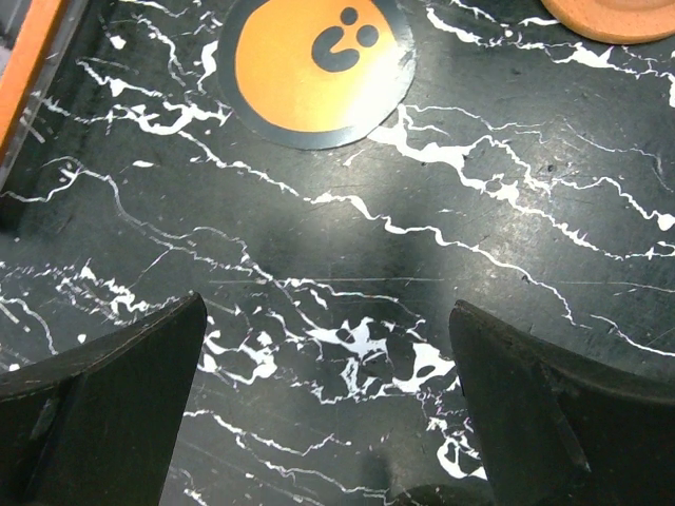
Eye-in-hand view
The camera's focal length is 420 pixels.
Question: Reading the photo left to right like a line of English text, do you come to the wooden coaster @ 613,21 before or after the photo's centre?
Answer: after

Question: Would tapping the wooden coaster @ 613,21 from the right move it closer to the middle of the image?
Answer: yes

